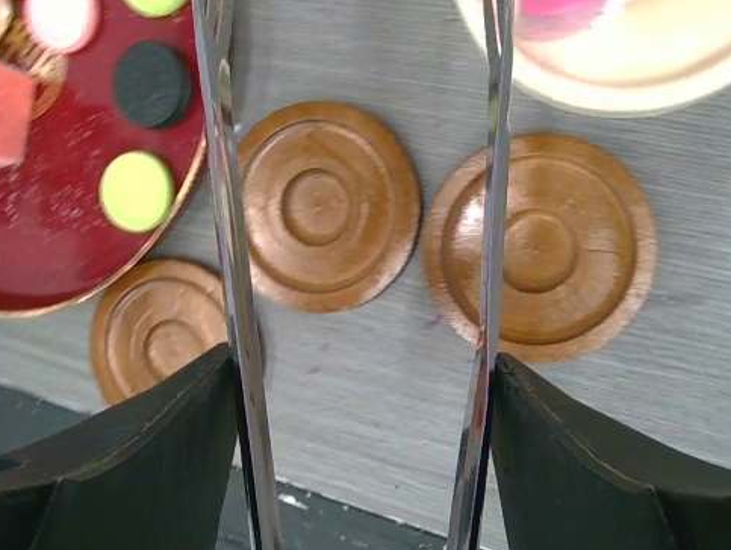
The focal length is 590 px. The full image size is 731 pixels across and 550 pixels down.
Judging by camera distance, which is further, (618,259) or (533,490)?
(618,259)

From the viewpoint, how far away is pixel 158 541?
9.1cm

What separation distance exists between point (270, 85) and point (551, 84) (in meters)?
0.14

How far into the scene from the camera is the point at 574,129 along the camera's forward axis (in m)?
0.28

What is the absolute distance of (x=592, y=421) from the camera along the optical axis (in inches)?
3.72

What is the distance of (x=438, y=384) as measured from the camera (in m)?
0.31

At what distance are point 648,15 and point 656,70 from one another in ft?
0.08

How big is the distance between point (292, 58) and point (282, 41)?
0.036 feet

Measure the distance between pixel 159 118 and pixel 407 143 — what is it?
0.13m

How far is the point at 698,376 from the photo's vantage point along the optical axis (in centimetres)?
27.5

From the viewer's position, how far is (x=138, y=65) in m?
0.32

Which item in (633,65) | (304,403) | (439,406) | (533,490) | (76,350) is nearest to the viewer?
(533,490)

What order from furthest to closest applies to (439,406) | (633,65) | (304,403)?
(304,403) → (439,406) → (633,65)

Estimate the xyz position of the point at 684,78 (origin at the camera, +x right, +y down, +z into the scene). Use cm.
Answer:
(13.9, -8.5, 25.5)

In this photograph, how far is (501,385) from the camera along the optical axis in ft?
0.42

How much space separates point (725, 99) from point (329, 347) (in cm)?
22.5

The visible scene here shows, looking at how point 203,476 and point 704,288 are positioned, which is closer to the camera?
point 203,476

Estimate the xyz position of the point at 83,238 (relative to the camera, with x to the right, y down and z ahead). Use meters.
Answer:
(-0.168, -0.022, 0.355)

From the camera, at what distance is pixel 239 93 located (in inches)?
12.78

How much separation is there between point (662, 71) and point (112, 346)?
0.32 metres

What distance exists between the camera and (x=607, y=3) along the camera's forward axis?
0.25 metres

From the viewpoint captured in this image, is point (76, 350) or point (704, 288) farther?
point (76, 350)

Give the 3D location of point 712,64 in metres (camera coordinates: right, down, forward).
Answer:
(0.149, -0.090, 0.252)
